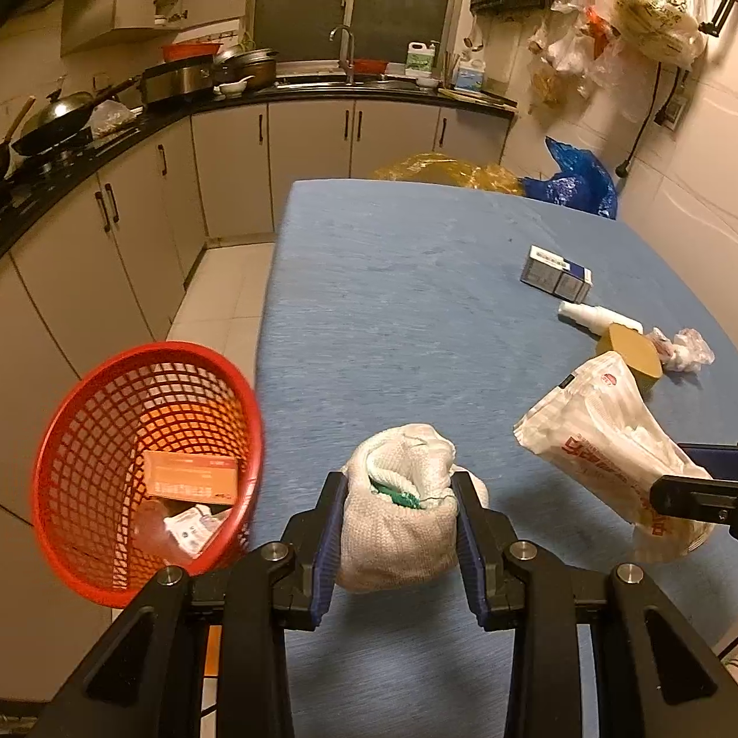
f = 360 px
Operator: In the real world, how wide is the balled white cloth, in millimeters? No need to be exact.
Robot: 34 mm
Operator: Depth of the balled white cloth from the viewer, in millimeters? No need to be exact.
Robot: 93 mm
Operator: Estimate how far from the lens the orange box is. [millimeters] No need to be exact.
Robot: 296 mm
